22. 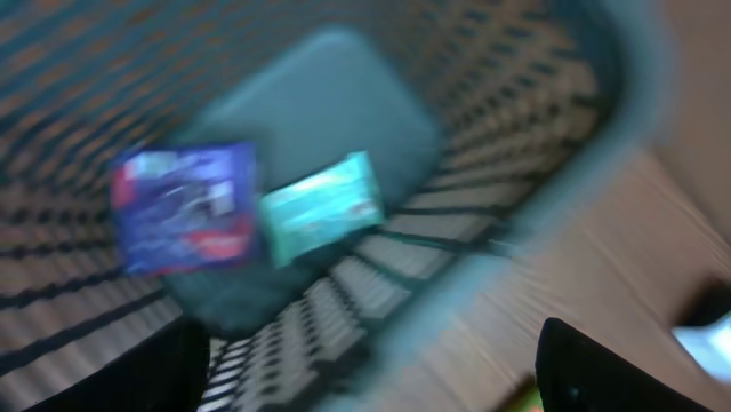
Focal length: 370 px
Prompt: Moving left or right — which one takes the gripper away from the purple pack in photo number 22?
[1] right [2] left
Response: 1

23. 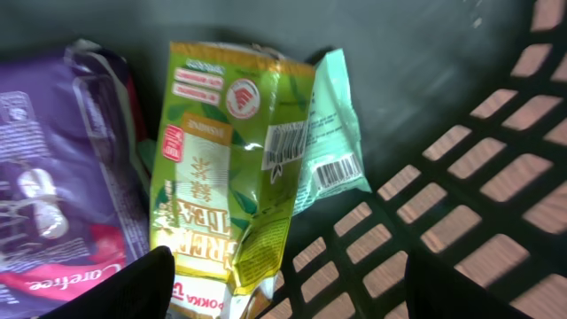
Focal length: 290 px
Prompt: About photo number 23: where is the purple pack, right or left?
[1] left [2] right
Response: 1

